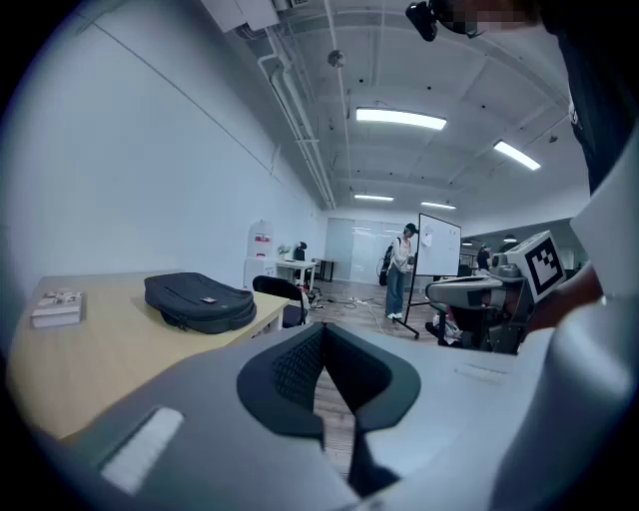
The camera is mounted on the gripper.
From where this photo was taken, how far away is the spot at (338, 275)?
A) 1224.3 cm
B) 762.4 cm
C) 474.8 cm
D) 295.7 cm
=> C)
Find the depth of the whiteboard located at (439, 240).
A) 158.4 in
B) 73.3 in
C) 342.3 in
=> B)
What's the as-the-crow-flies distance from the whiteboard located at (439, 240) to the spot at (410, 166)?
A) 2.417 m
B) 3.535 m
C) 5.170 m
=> A)
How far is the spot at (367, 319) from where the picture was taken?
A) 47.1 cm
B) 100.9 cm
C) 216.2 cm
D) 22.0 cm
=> C)
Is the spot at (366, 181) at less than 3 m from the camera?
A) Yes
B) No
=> B)
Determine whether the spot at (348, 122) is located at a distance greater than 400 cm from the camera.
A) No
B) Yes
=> A)
